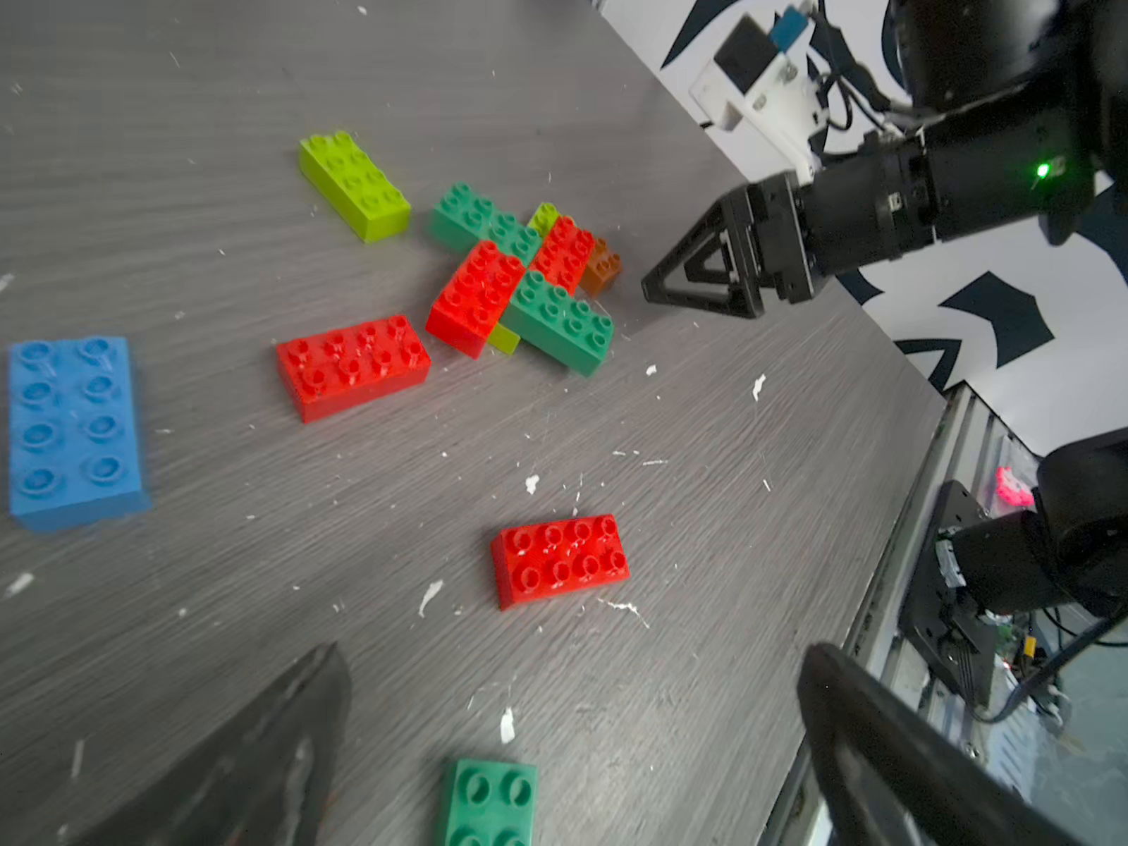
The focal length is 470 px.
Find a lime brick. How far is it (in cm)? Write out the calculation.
Position in the image: (338, 168)
Edges: (331, 204), (374, 166)
Size in pixels = √((374 - 331)² + (204 - 166)²) = 57 px
True size ≈ 3.5 cm
Depth = focal length × true size / size in pixels = 470 × 3.5 / 57 = 28.9 cm
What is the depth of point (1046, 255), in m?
0.521
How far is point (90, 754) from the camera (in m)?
0.147
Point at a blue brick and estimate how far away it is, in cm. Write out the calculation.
Position in the image: (75, 462)
Edges: (56, 341), (82, 524)
Size in pixels = √((82 - 56)² + (524 - 341)²) = 185 px
True size ≈ 6.7 cm
Depth = focal length × true size / size in pixels = 470 × 6.7 / 185 = 17.0 cm
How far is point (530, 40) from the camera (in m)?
0.567
